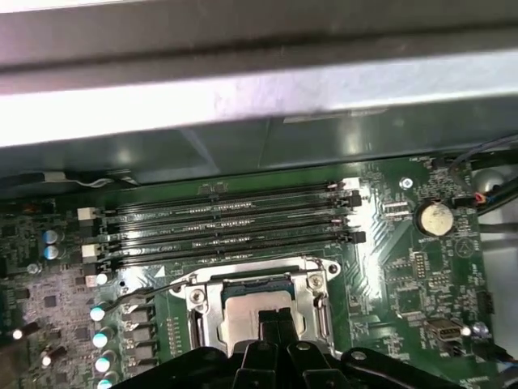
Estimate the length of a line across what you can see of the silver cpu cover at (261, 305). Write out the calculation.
True size ≈ 8.3 cm
Endpoints: (186, 307), (328, 304)
Size in the image = √((328 − 186)² + (307 − 304)²) = 142 px
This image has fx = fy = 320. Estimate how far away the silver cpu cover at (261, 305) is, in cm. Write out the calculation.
Distance from the camera = focal length × true size / size in the image = 320 × 8.3 / 142 = 18.7 cm
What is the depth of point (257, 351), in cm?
10.6
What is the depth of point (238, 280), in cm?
18.6
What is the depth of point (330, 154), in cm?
16.6
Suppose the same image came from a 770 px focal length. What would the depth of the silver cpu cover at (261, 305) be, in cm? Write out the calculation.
Distance from the camera = focal length × true size / size in the image = 770 × 8.3 / 142 = 45.0 cm
